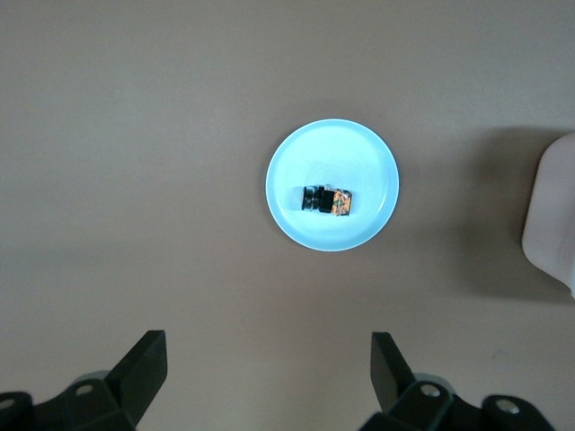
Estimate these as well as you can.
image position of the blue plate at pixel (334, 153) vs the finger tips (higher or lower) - higher
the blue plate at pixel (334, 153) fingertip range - 0.369 m
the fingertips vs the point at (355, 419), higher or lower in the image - higher
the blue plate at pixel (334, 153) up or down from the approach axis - up
